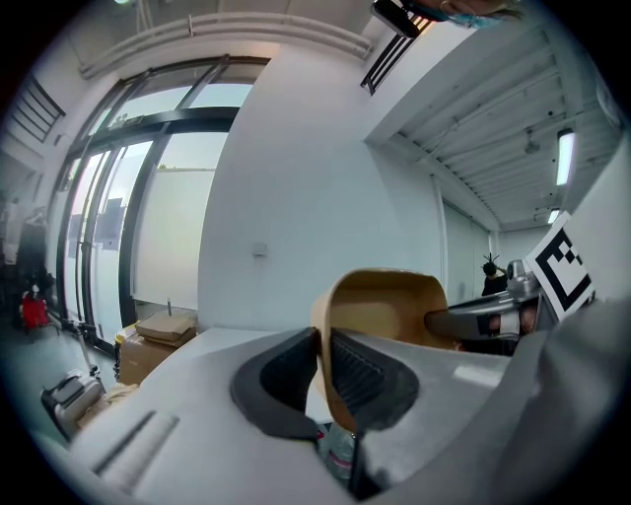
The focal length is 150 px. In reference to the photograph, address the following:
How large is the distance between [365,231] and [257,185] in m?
0.84

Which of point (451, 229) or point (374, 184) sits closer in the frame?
point (374, 184)

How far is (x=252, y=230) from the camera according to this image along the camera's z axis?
86.1 cm

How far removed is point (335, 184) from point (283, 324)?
3.423ft

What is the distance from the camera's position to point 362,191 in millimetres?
1130

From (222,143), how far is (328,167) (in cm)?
113.6

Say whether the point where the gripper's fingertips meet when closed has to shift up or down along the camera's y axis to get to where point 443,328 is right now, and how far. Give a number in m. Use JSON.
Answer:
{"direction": "down", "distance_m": 0.034}

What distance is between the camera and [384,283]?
146mm

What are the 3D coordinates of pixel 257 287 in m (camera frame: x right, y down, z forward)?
(-0.362, 0.200, 0.847)

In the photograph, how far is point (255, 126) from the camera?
89.0cm

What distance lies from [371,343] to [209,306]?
0.98 metres

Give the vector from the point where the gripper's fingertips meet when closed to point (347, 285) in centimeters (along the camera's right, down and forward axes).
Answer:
(2.0, -2.4, 2.6)

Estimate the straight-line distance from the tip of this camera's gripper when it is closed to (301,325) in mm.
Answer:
902

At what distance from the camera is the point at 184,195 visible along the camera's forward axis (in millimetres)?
998

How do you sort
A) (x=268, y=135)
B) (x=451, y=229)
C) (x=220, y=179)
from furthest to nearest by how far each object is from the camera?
(x=451, y=229)
(x=268, y=135)
(x=220, y=179)

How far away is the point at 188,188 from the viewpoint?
101.2 centimetres

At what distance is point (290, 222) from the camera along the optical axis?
3.070 feet

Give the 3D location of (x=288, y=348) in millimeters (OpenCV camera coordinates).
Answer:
(-16, 52, 73)

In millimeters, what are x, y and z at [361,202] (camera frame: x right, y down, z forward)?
(344, -411, 1118)

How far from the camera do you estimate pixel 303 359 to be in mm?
83

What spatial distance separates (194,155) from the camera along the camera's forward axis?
1.04 metres

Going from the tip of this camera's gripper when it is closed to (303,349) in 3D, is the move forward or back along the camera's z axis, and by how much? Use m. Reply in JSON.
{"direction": "back", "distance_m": 0.026}

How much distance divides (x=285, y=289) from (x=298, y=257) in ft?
0.70

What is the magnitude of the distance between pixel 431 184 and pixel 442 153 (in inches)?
17.77

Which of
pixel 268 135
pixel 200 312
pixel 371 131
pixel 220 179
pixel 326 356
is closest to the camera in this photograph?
pixel 326 356

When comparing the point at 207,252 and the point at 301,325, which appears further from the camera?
the point at 301,325
